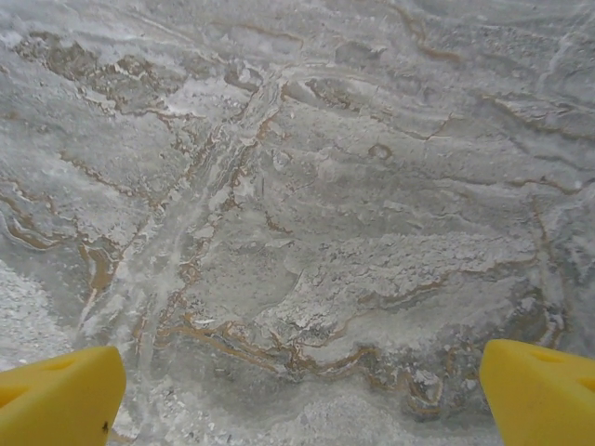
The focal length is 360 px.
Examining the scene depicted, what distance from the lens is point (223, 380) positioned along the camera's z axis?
0.185 metres

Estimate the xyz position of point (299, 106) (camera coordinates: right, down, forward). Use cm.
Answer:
(0.1, -7.7, 23.8)

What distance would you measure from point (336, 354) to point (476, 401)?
0.245ft

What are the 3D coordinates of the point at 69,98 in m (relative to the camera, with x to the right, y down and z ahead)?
(-0.151, -0.083, 0.236)

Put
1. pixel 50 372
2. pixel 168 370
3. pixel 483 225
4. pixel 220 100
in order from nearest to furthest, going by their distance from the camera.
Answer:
pixel 50 372
pixel 168 370
pixel 483 225
pixel 220 100

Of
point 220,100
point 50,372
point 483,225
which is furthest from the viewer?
point 220,100

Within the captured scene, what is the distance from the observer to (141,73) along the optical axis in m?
0.244

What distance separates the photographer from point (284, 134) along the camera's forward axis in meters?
0.231

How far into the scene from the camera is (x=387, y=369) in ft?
0.615

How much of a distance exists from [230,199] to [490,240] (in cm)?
15.5

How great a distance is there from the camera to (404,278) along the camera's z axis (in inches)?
7.99

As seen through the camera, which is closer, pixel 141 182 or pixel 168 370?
pixel 168 370

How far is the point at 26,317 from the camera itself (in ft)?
0.631

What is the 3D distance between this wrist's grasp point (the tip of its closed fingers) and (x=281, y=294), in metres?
0.106

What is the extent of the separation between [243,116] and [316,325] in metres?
0.138

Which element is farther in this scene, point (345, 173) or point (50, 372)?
point (345, 173)

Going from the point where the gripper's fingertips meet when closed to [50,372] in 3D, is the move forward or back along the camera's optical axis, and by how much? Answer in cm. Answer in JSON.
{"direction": "back", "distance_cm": 1.7}

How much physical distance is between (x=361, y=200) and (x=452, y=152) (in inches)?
2.69

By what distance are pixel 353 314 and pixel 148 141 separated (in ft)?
0.535

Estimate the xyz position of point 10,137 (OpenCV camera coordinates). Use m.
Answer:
(-0.181, -0.054, 0.226)

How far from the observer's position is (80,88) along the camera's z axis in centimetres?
23.9

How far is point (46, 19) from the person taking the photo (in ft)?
0.842

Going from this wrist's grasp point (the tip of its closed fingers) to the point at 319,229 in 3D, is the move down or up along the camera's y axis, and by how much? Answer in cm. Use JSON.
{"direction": "up", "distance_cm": 3.2}

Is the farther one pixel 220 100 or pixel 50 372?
pixel 220 100

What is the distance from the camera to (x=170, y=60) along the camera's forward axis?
9.75 inches

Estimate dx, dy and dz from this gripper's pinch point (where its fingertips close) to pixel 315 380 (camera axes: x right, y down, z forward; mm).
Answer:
(8, 45, 92)

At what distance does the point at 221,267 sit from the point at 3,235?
0.420 feet
